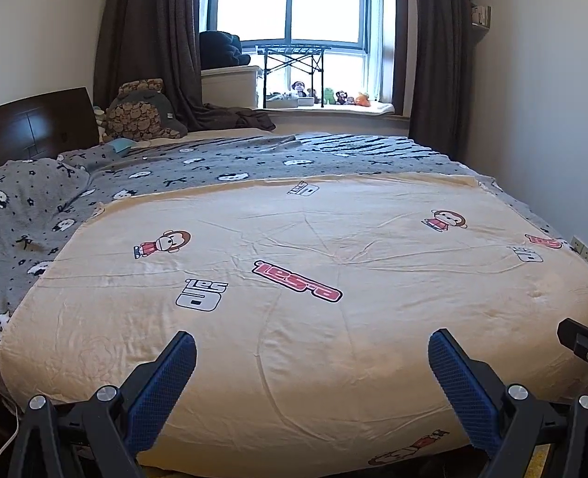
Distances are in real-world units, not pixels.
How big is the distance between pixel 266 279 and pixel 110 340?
24.1cm

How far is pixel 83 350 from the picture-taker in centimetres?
28.2

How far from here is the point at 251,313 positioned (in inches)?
13.68

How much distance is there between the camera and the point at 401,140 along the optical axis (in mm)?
1388

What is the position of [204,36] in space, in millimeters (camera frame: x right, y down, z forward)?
(-607, -1321, 1457)

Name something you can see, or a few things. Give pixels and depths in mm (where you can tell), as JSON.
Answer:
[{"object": "grey blanket", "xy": [35, 223]}, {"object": "beige cartoon-print blanket", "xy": [313, 288], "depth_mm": 389}, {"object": "window sill", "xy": [344, 108]}]

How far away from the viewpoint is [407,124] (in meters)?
1.77

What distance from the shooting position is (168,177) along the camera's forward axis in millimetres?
857

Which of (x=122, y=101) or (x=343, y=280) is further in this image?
(x=122, y=101)

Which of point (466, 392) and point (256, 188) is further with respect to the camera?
point (256, 188)

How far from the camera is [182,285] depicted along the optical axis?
399 millimetres

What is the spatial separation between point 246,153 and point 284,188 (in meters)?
0.45

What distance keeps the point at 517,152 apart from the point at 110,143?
229.1 centimetres

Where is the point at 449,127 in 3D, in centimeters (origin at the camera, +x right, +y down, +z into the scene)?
(102.2, -76.6, 160.8)

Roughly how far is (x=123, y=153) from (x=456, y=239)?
4.902ft

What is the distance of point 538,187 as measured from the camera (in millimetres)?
1141

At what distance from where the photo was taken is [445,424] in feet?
0.88

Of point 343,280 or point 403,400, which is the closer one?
point 403,400
